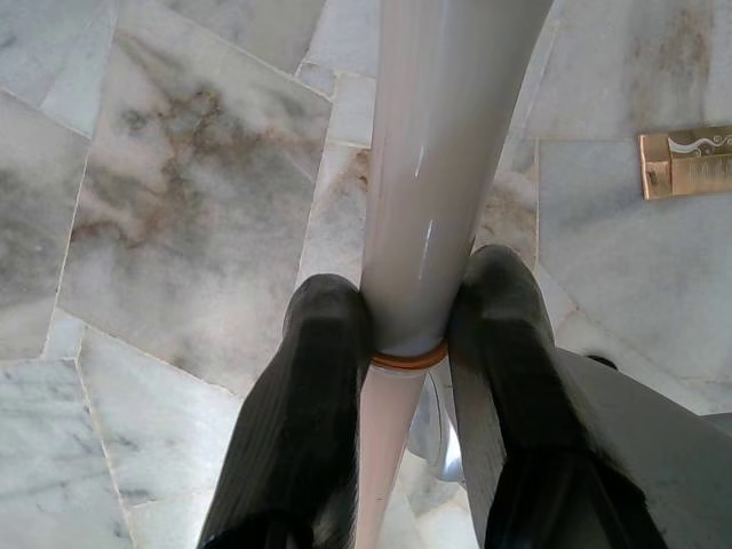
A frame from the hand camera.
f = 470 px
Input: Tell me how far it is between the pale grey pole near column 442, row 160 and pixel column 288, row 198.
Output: 59.5 cm.
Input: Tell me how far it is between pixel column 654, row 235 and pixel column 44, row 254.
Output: 86.1 cm.
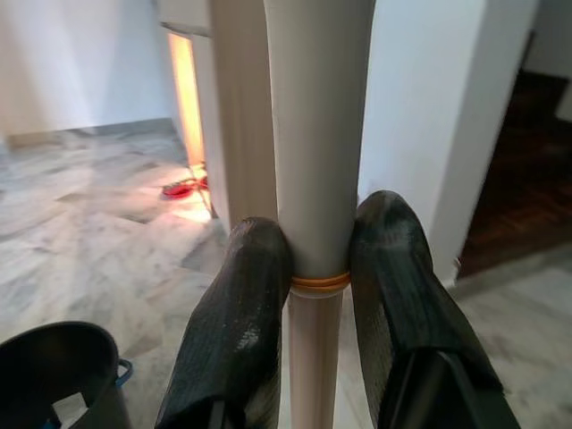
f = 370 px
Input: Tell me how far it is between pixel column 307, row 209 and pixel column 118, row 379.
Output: 78.2 cm.
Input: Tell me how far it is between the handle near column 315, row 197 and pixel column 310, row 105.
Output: 2.2 cm.
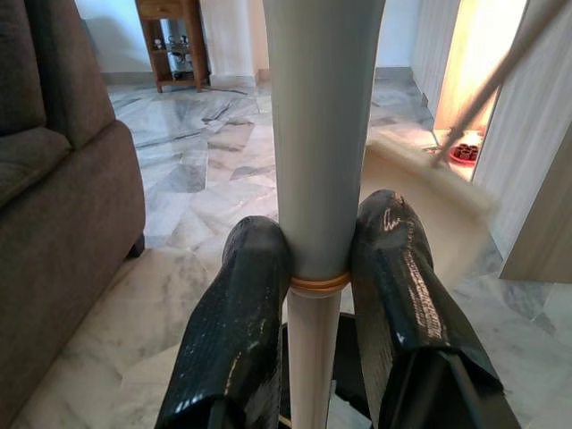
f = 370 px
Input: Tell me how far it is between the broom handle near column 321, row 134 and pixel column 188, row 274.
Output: 114.9 cm.
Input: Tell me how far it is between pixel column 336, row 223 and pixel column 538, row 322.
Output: 111.3 cm.
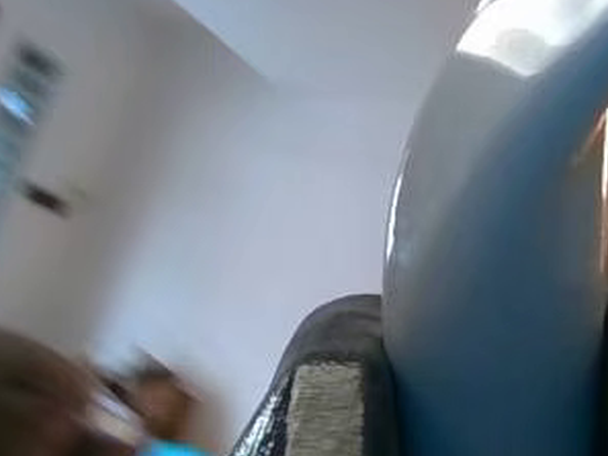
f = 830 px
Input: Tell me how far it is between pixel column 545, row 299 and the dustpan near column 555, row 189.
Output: 1.0 cm.
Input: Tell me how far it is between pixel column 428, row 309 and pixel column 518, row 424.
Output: 1.3 cm.
